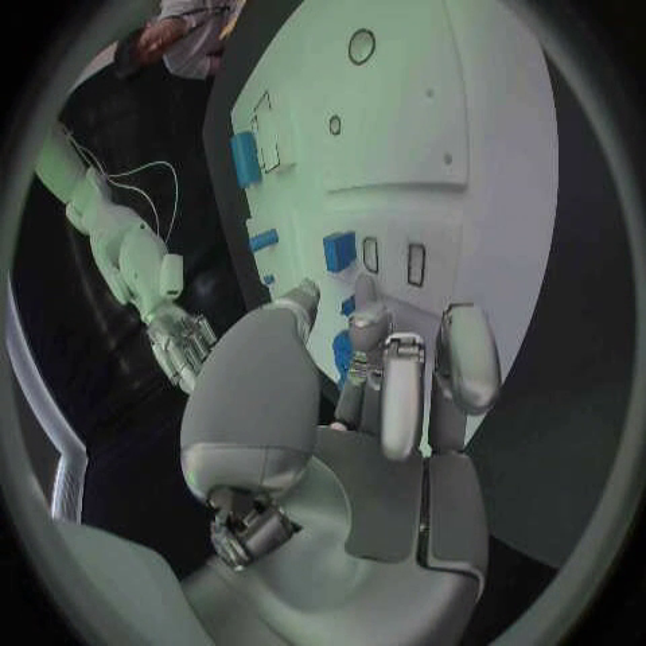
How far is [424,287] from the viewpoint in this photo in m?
0.11

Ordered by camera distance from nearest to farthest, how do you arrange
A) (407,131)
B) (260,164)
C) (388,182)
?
(407,131) < (388,182) < (260,164)

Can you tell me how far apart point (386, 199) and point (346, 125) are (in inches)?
2.10

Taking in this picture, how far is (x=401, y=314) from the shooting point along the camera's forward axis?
14.1cm

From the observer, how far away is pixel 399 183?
99mm

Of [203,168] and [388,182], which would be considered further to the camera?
[203,168]

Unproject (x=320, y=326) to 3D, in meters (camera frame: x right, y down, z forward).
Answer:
(-0.008, 0.004, 0.256)

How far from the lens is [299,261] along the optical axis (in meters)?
0.22

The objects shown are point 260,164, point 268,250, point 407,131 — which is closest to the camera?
point 407,131

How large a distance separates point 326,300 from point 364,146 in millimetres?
144

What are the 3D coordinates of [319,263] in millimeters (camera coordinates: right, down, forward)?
(-8, -53, 196)

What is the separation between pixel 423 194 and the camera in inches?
3.58

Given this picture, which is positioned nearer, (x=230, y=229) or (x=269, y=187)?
(x=269, y=187)

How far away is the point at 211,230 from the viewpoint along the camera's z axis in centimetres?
51.5

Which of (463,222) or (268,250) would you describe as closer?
(463,222)

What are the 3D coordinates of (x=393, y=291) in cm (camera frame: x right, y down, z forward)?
(5.1, -1.9, 13.2)

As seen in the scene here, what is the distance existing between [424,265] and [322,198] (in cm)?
10.5

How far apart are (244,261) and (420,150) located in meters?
0.47

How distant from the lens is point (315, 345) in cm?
29.9

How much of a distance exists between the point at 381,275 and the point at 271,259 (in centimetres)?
19.3

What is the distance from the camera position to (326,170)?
13.2 centimetres

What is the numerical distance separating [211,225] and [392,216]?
0.62m

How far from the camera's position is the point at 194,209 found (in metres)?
0.45
